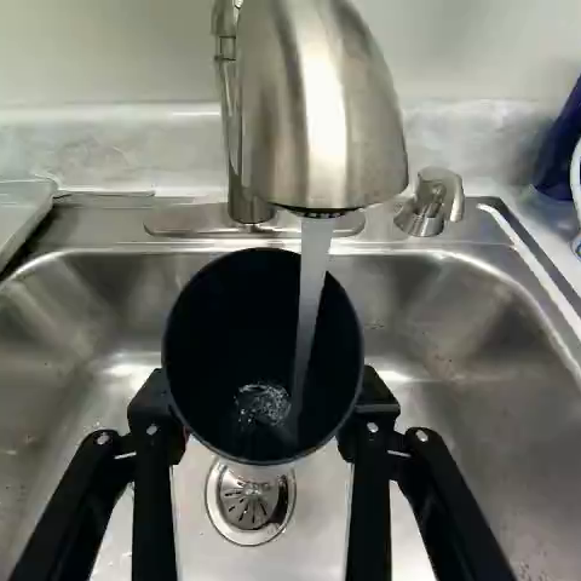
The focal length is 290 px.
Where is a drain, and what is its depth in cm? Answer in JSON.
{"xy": [249, 513], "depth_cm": 35.1}
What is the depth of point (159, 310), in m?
0.385
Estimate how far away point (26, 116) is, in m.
0.339
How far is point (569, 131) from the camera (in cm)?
27.2
